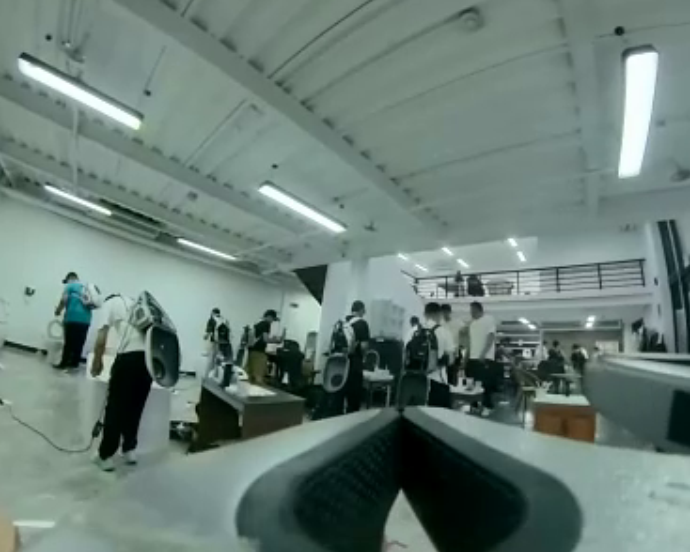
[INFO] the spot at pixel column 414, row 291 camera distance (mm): 4430
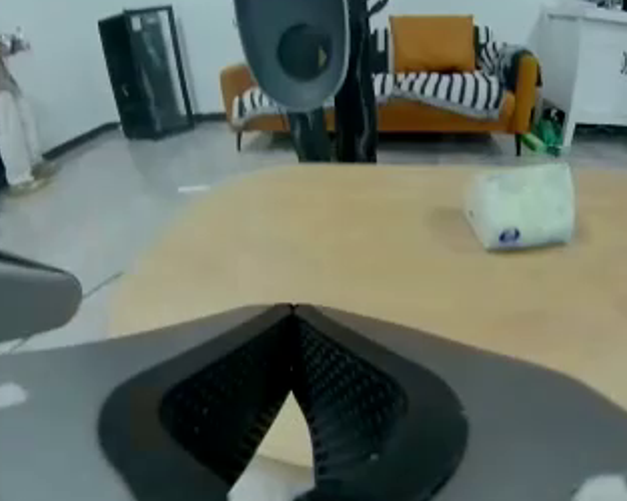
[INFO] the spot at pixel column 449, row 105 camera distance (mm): 1298
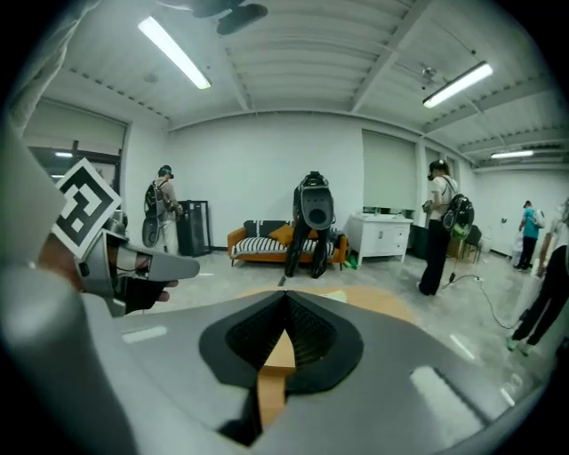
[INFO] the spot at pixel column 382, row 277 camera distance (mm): 1562
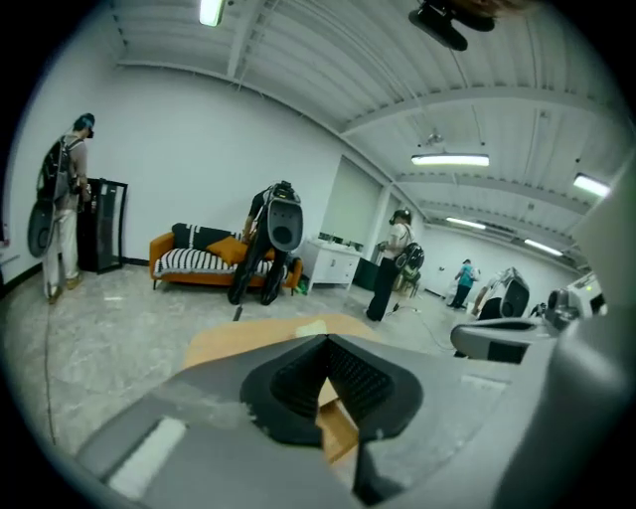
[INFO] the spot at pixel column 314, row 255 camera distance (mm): 2314
